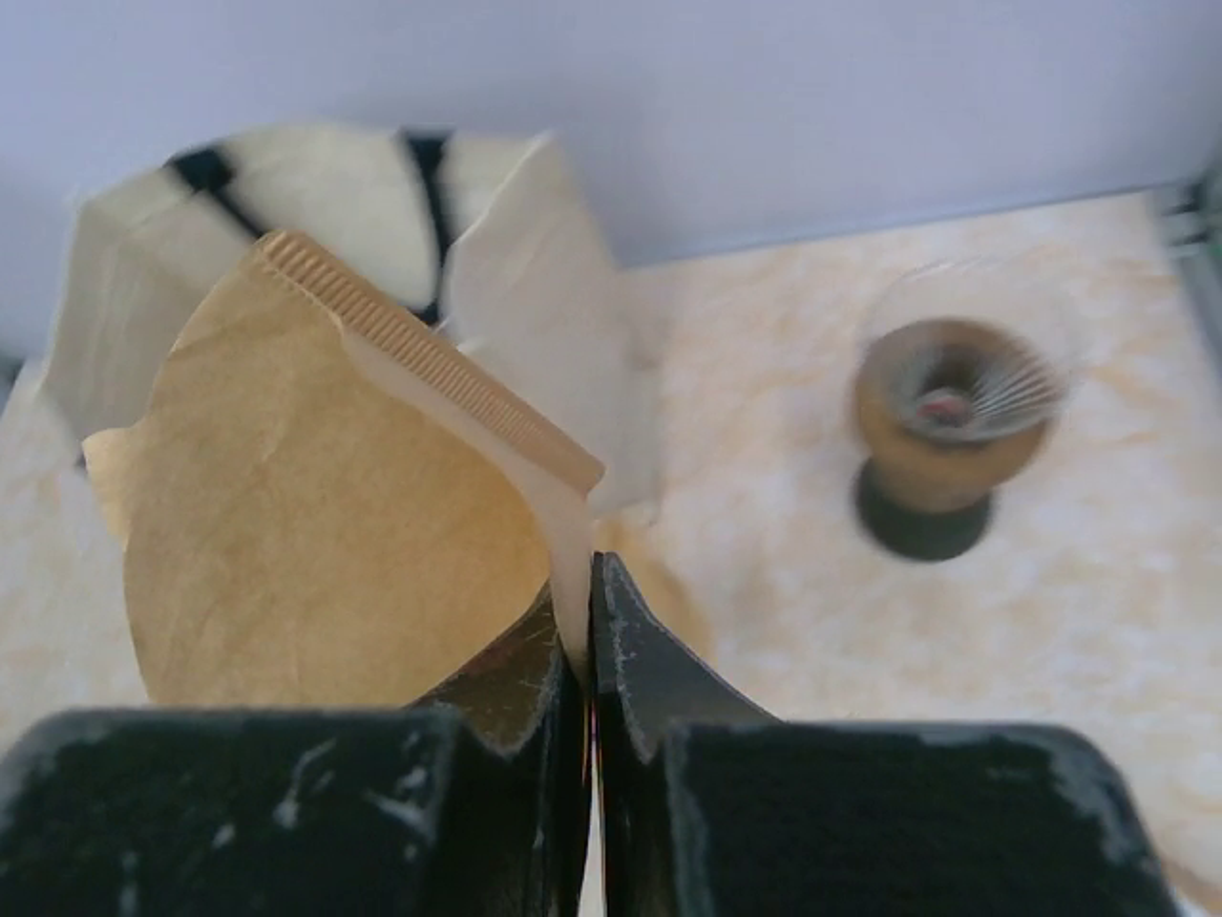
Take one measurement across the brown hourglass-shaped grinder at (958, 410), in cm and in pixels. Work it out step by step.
Real size ≈ 9.2 cm
Endpoints: (855, 390), (1051, 429)
Size in pixels = √((1051 - 855)² + (429 - 390)²) = 200 px
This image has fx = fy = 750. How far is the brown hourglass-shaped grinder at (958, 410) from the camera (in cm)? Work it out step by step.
Distance from the camera = focal length × real size / size in pixels = 750 × 9.2 / 200 = 34.5 cm
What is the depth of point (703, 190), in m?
0.593
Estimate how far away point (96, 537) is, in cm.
68.8
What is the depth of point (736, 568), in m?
0.528
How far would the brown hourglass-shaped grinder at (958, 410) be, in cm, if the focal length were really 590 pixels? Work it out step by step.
Distance from the camera = focal length × real size / size in pixels = 590 × 9.2 / 200 = 27.1 cm
